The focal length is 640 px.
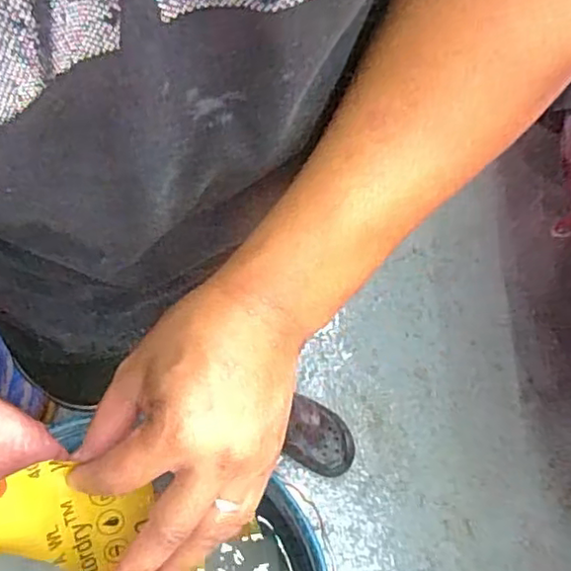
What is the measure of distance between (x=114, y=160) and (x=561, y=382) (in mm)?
1242

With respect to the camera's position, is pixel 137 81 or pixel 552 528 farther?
pixel 552 528

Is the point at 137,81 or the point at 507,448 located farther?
the point at 507,448

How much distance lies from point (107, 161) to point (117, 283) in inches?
4.35

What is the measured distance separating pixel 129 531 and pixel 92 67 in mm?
243

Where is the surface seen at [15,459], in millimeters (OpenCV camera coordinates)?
(-155, 99, 337)

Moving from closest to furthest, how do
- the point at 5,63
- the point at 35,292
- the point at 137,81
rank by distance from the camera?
the point at 5,63, the point at 137,81, the point at 35,292

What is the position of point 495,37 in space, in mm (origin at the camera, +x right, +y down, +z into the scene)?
(81, -95, 286)

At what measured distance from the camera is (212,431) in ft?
0.94

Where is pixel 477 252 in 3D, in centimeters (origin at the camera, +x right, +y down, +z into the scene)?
(40.0, -5.6, 144.3)

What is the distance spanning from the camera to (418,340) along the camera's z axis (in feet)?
4.45

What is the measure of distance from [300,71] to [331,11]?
0.03 m

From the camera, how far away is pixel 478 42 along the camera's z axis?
28.8 cm

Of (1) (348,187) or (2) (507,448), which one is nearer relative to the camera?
(1) (348,187)

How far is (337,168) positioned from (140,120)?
9.3cm

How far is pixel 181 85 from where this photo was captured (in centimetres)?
29.5

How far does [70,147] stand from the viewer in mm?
307

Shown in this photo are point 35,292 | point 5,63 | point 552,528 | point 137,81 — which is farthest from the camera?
point 552,528

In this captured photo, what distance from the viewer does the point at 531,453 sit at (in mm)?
1292

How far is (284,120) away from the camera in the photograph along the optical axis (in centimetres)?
31.8

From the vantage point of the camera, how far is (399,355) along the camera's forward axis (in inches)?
52.52

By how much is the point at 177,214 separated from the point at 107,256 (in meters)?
0.05

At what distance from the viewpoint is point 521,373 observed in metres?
1.36
